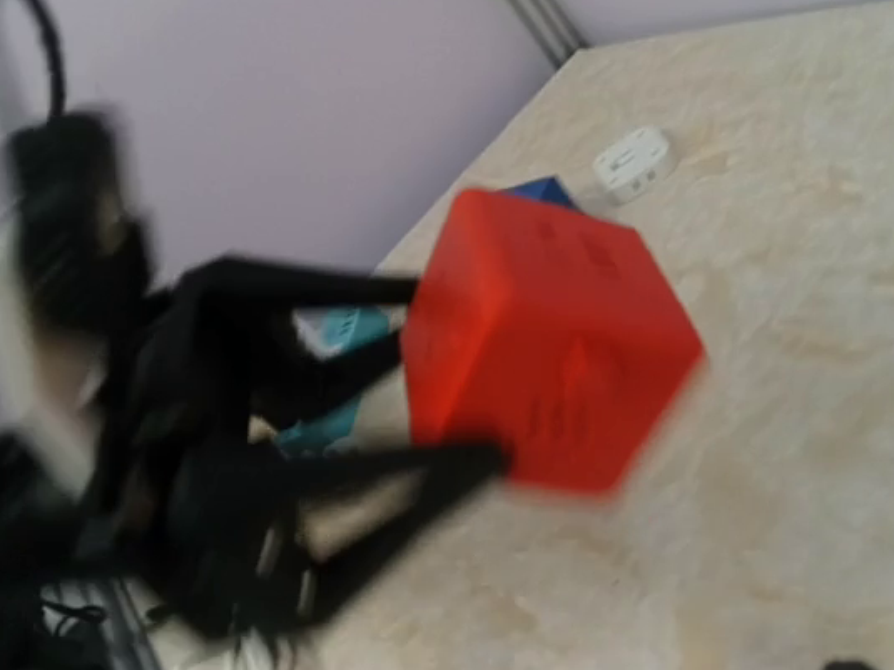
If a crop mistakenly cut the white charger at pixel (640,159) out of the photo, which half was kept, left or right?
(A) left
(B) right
A
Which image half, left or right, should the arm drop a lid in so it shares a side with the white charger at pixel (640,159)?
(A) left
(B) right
B
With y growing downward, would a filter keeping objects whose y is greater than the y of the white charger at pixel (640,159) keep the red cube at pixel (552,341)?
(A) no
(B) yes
B
